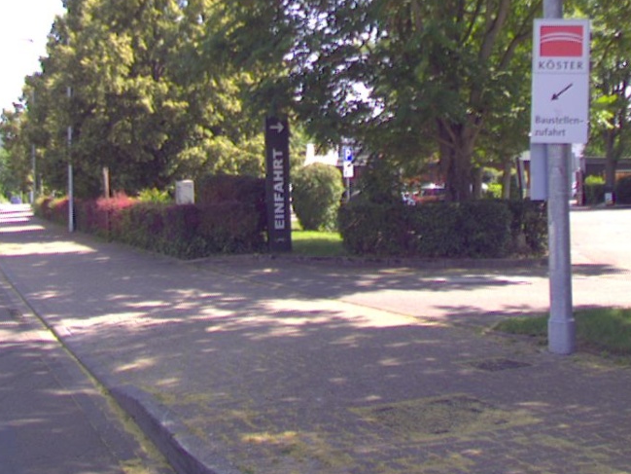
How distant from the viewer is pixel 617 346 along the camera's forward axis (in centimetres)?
802

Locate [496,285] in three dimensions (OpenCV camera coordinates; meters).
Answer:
(2.65, 0.69, 14.55)

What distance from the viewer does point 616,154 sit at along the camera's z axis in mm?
56564

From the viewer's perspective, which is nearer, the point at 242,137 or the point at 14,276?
the point at 14,276

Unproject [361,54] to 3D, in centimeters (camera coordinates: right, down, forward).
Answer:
(89, -353, 1915)

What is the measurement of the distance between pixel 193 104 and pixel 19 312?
17641 millimetres

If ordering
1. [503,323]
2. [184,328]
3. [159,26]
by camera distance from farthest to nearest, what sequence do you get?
[159,26] → [184,328] → [503,323]

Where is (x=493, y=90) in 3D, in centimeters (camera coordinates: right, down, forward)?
(338, -274, 1864)

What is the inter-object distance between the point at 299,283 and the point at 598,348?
23.7ft

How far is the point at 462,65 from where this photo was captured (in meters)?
18.7

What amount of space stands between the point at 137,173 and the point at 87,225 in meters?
2.26

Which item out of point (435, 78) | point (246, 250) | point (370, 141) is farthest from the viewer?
point (370, 141)

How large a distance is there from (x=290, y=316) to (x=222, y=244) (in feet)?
26.3

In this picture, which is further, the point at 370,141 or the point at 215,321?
the point at 370,141

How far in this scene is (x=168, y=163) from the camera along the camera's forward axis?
34291mm

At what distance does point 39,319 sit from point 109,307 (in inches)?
37.7

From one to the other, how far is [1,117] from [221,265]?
57.0 metres

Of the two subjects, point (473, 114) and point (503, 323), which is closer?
point (503, 323)

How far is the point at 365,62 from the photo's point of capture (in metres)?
18.6

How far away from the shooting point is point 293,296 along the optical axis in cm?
1336

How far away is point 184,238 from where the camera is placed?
63.8 feet

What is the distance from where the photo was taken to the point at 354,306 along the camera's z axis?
12105 millimetres

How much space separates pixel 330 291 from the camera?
538 inches
